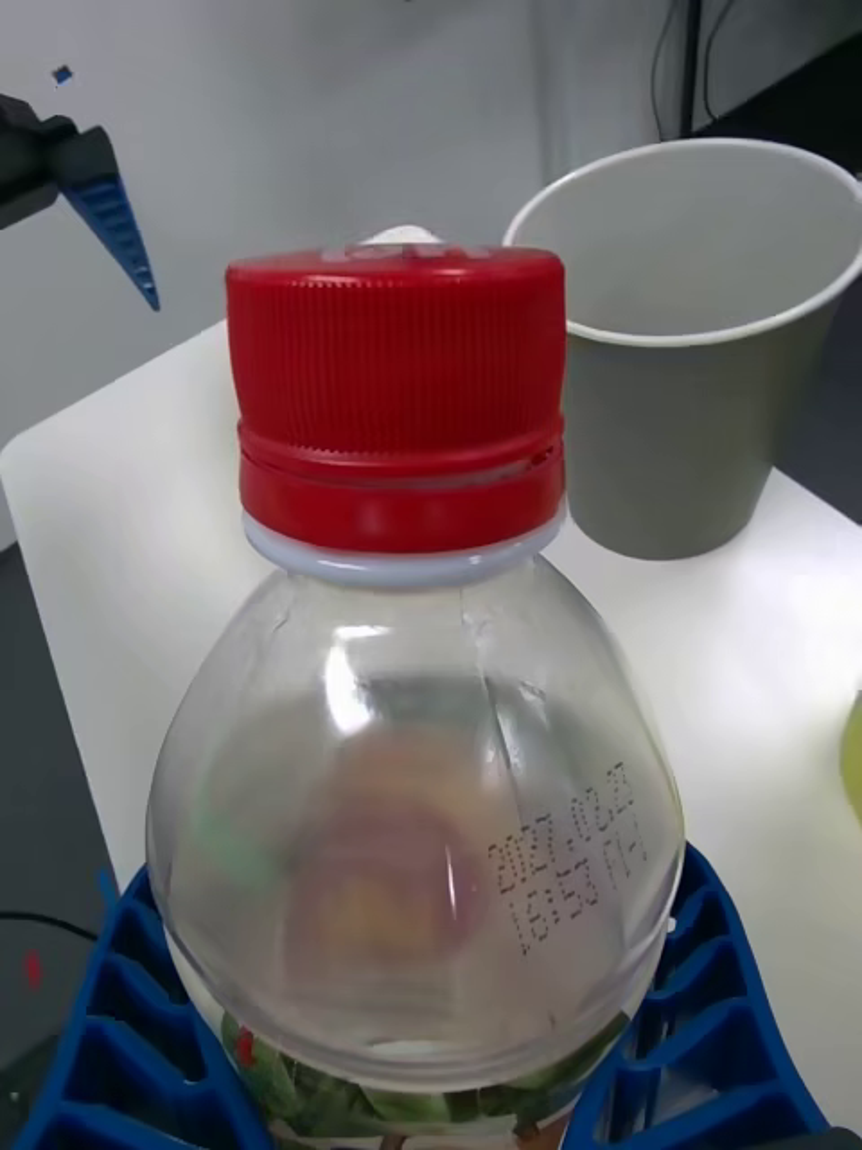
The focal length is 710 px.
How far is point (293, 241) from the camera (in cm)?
179.3
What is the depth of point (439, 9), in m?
1.621
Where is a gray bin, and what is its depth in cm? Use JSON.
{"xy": [692, 342], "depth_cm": 36.0}
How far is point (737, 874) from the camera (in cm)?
42.1
